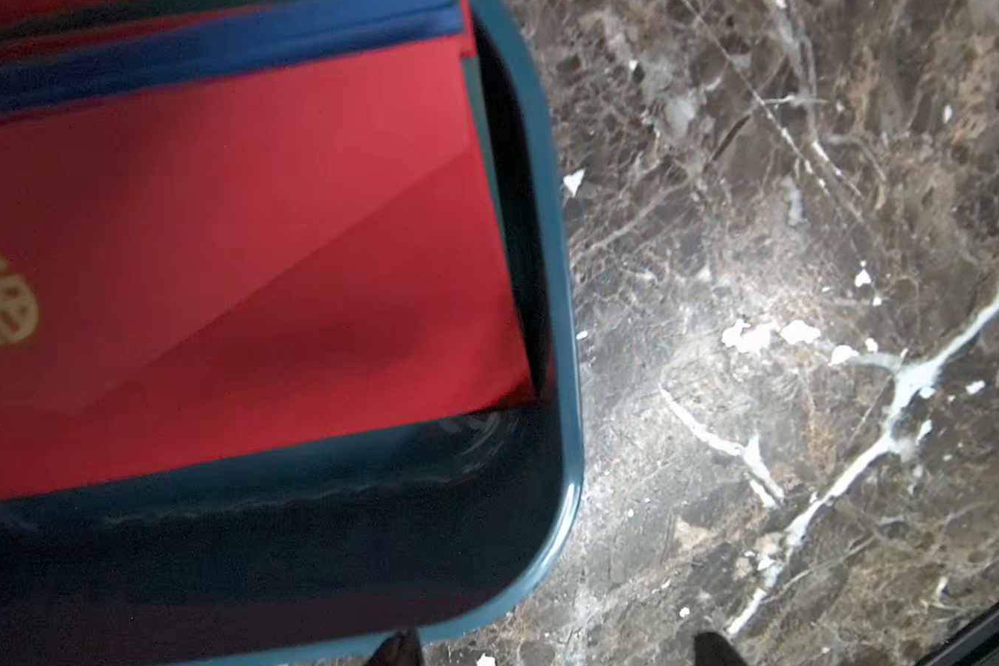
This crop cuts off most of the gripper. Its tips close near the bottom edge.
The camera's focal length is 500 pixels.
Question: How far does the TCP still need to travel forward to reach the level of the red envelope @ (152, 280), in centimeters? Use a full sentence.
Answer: Counting only the direction the gripper points, the red envelope @ (152, 280) is ahead of the jaw tips by 4.7 centimeters.

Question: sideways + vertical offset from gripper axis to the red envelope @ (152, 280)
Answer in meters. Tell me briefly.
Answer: Go 0.088 meters to the left and 0.054 meters up.

